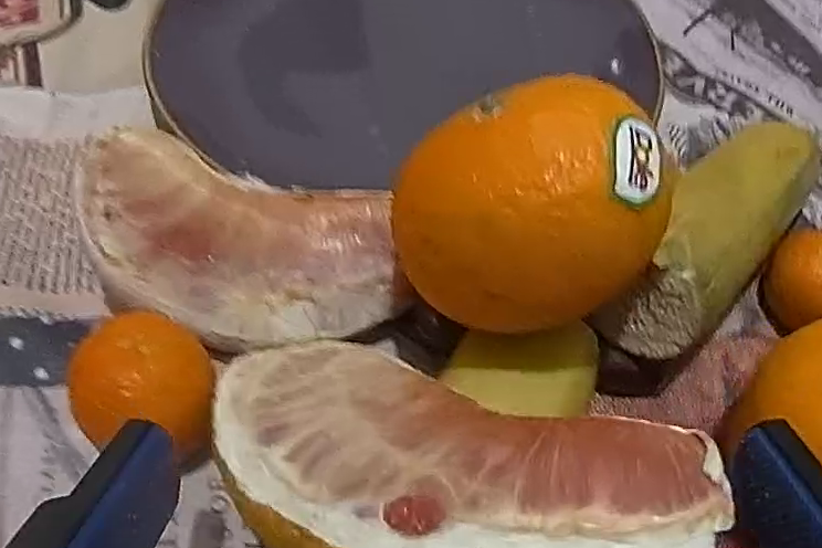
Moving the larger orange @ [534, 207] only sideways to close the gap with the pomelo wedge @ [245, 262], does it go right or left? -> left
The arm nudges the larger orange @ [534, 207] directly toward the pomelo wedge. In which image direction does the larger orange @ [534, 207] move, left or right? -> left
